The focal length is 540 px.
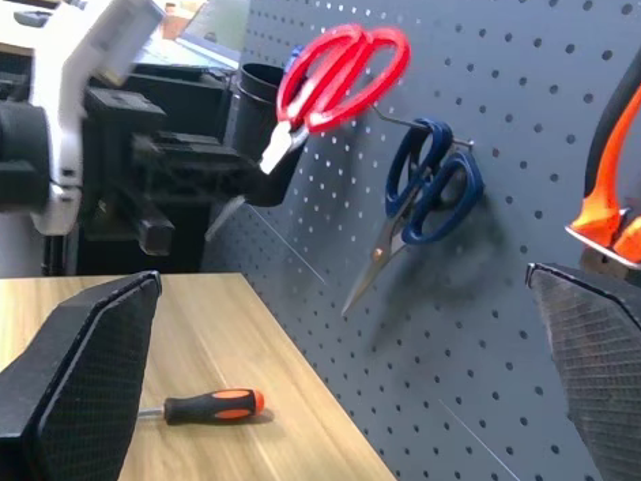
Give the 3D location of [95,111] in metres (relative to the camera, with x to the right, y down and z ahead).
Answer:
(-0.101, -0.058, 0.236)

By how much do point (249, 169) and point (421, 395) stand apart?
0.24m

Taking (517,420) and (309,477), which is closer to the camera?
(517,420)

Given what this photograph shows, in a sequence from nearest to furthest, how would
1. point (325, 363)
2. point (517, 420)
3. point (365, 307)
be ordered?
1. point (517, 420)
2. point (365, 307)
3. point (325, 363)

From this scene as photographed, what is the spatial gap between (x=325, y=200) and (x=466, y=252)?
0.20 m

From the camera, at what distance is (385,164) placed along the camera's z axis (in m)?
0.45

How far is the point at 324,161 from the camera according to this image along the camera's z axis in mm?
542

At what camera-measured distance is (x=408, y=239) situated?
0.37 meters

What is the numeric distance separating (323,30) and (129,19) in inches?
14.08

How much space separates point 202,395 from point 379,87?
0.30 metres

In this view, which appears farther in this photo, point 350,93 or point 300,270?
point 300,270

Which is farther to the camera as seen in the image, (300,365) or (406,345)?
(300,365)

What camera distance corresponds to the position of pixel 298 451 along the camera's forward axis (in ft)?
1.47

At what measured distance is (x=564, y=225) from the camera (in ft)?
1.02

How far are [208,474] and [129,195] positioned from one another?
0.25 metres

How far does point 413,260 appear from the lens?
16.65 inches

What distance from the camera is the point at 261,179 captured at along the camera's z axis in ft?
0.94

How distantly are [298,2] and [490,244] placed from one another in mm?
386

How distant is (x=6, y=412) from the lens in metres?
0.06

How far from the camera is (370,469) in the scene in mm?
450

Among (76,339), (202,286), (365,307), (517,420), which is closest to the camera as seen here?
(76,339)

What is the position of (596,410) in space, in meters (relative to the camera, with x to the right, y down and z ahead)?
(0.043, 0.026, 0.085)

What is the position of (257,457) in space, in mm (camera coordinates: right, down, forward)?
(-51, 176, 434)
